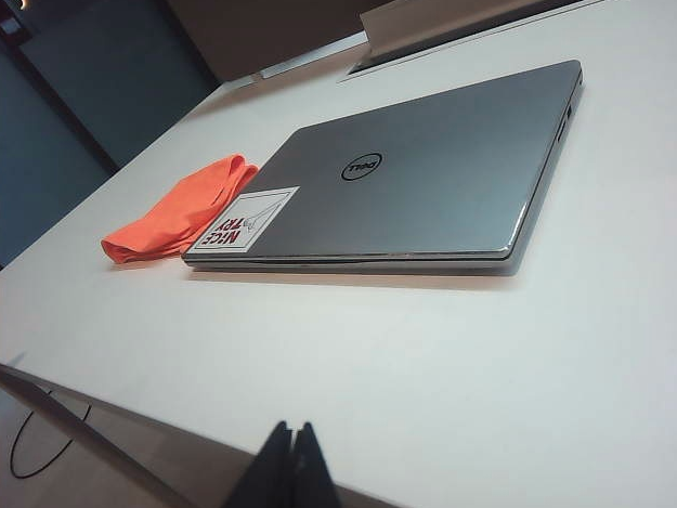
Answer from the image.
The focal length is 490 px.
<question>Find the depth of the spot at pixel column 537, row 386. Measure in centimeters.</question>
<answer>I'd say 22.5 centimeters.</answer>
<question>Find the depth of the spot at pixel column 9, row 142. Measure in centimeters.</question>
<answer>I'd say 196.0 centimeters.</answer>
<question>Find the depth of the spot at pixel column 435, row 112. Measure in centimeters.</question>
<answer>I'd say 45.0 centimeters.</answer>
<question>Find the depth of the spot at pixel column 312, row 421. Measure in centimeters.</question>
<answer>I'd say 27.1 centimeters.</answer>
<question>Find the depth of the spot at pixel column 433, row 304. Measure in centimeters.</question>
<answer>I'd say 29.5 centimeters.</answer>
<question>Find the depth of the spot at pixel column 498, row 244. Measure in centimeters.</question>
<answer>I'd say 28.0 centimeters.</answer>
